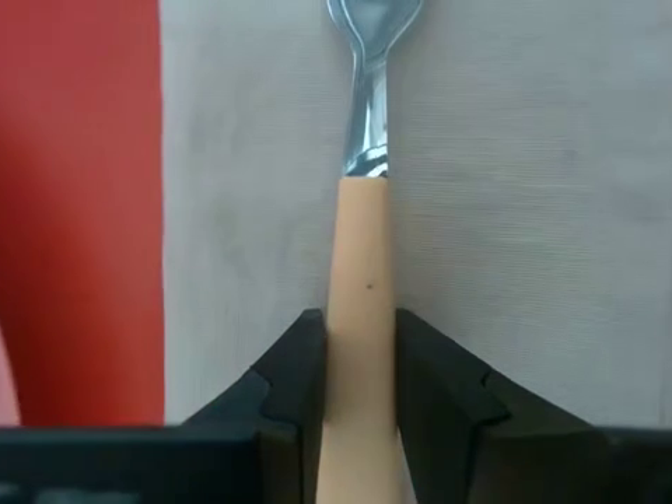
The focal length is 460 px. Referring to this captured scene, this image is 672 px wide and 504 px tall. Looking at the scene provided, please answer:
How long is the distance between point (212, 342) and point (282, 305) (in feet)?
0.073

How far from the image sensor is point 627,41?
0.294 feet

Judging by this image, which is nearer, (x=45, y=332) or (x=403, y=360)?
(x=403, y=360)

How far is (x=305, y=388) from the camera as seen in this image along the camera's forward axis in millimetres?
64

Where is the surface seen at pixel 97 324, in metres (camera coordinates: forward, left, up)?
(0.126, 0.068, -0.021)

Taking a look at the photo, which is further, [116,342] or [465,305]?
[116,342]

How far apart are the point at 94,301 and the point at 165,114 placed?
57 mm

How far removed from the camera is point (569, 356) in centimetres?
9.9

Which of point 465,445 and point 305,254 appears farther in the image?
point 305,254

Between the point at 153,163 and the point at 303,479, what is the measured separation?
90 mm

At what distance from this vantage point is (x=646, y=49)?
8.9 cm

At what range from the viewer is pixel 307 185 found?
4.21 inches

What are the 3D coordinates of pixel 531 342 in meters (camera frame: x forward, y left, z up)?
(0.101, -0.043, -0.020)

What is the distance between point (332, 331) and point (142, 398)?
6.9 cm

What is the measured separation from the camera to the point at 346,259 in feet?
0.314

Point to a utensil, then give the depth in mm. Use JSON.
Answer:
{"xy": [361, 240], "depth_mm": 96}

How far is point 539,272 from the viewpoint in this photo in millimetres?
99

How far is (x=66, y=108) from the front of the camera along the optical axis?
12.0 cm
